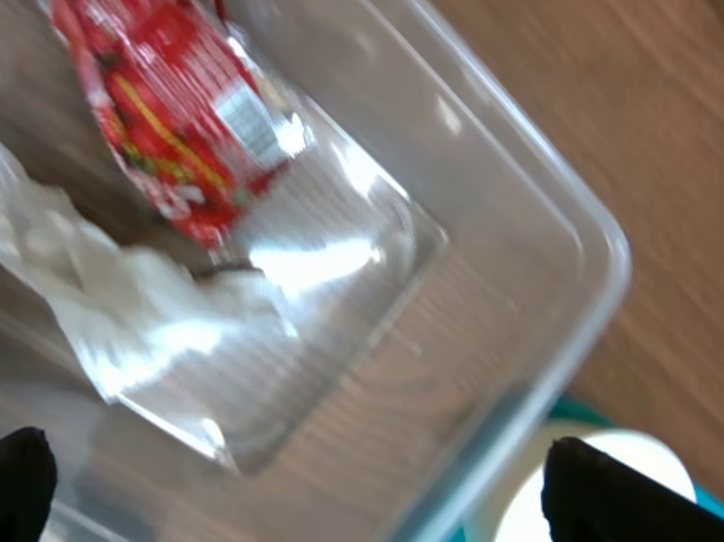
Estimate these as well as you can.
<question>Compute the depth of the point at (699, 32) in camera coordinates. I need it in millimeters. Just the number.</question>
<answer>321</answer>
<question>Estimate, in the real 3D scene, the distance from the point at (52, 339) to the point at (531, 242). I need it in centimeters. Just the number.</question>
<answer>24.1</answer>
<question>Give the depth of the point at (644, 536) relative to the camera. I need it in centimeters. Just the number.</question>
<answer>7.4</answer>
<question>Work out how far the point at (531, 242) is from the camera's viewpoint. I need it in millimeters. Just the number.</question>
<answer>302</answer>
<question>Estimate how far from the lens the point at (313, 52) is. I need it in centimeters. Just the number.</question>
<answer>24.4</answer>
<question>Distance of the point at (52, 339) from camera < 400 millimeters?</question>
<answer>yes</answer>
